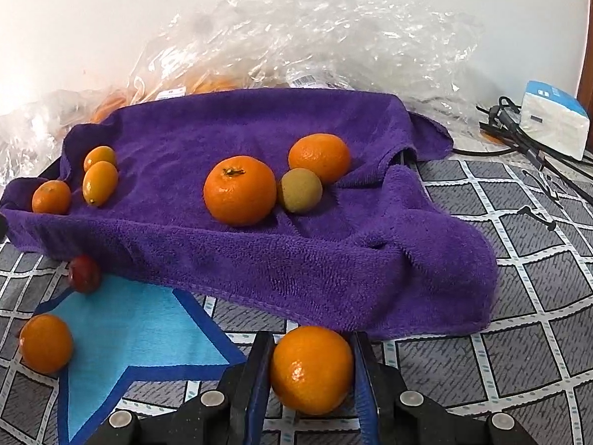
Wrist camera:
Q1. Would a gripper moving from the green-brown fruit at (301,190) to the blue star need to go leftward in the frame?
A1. Yes

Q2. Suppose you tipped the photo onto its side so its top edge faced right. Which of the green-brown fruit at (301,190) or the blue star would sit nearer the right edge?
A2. The green-brown fruit

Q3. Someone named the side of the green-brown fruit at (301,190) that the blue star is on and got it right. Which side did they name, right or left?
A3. Left

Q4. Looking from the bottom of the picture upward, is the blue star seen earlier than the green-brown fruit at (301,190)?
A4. Yes

